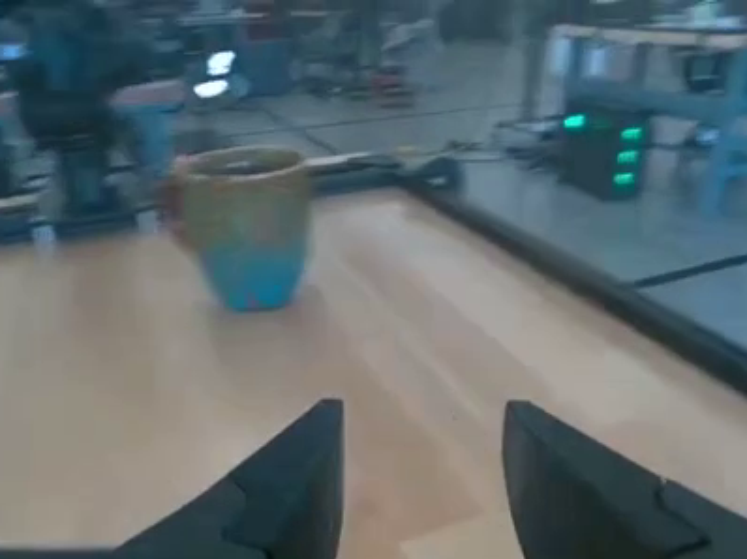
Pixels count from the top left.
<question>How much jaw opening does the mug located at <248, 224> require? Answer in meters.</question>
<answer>~0.10 meters.</answer>
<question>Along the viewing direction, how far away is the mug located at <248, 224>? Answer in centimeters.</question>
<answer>~44 centimeters.</answer>
